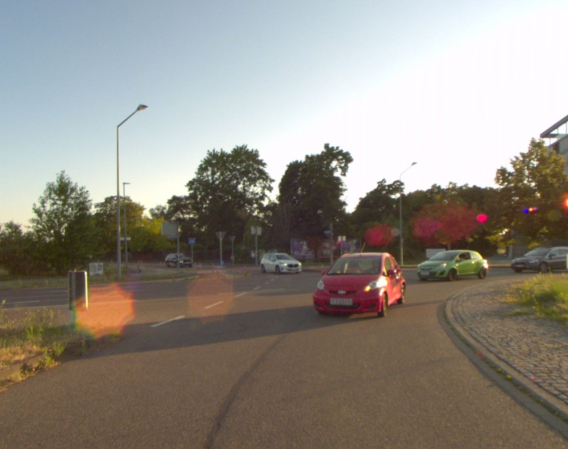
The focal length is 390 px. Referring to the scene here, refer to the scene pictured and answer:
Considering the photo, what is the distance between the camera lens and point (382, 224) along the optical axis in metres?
56.9

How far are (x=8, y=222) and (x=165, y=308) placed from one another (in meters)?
21.3

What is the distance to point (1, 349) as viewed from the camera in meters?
5.92

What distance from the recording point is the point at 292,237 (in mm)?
51117

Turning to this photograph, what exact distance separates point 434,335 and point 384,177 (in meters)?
73.5

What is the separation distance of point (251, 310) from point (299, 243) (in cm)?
4085

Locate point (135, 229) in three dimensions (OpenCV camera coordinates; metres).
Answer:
(-30.34, 1.17, 78.04)

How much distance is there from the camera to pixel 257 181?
6791cm

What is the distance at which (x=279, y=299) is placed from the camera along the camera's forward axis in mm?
13505

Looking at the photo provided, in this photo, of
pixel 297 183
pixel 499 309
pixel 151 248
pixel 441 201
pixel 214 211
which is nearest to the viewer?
pixel 499 309

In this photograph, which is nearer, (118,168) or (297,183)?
(118,168)

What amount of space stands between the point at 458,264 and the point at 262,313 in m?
12.1

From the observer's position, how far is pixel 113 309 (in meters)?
11.9

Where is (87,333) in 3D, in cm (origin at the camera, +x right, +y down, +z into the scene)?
(-382, 212, 726)

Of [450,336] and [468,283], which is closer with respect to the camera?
[450,336]

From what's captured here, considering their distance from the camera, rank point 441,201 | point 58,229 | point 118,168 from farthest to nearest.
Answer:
point 441,201, point 58,229, point 118,168

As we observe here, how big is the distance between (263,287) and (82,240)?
17876 millimetres

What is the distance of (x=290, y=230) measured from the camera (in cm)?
5383

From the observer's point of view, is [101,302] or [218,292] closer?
[101,302]

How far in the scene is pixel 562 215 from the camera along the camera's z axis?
133ft

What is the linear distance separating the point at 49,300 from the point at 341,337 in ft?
41.6

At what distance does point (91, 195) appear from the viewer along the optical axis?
29.4 meters

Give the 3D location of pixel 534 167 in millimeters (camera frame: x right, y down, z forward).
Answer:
(27126, -6005, 44691)
